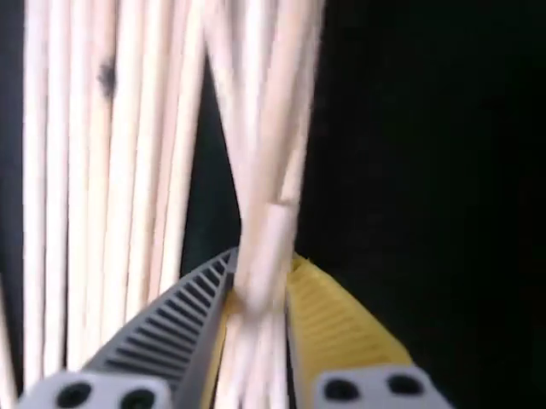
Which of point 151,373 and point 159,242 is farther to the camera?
point 159,242

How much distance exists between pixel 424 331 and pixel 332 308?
0.062 m

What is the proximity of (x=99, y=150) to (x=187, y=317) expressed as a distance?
71 millimetres

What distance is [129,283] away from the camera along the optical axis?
14.9cm

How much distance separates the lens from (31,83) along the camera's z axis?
0.435ft

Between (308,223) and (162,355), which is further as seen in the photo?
(308,223)

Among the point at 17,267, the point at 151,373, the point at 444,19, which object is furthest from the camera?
the point at 17,267

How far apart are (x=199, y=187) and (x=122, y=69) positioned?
46 millimetres

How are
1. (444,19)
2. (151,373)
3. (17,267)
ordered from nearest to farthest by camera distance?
(151,373)
(444,19)
(17,267)

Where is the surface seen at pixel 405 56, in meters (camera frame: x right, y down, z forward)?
(0.041, -0.045, 0.119)

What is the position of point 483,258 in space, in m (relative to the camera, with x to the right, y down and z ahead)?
(0.074, 0.019, 0.136)

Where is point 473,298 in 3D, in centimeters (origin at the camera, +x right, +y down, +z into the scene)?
(7.3, 3.4, 14.1)

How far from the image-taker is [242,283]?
0.122 meters

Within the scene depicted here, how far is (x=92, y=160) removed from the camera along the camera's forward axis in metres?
0.137

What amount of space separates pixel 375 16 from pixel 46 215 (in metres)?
0.135

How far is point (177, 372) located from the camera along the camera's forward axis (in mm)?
83

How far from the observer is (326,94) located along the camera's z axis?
12.5 centimetres

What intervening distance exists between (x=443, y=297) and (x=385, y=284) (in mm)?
21

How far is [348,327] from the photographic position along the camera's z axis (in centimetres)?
9.7

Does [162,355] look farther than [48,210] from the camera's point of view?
No

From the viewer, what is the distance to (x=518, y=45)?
11.5 cm

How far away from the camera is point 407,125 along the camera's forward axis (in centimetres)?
12.5

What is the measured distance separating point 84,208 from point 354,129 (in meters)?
0.102
